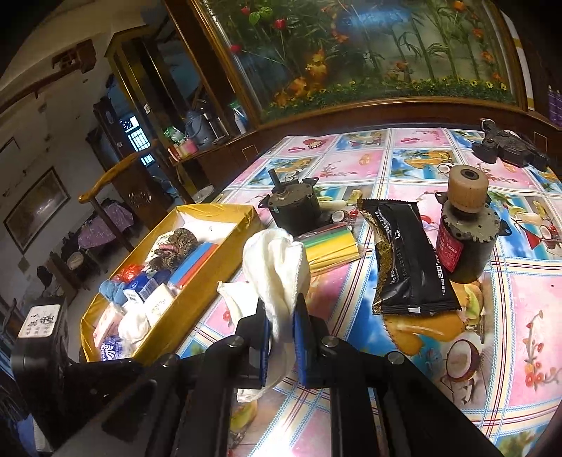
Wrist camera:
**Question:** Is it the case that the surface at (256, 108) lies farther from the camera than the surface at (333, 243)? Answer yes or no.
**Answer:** yes

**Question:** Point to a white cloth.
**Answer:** (278, 267)

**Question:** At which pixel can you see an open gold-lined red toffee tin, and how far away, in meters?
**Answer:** not in the image

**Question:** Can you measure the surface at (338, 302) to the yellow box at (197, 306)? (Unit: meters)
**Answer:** 0.153 meters

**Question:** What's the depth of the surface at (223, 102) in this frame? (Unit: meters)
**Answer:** 1.383 meters

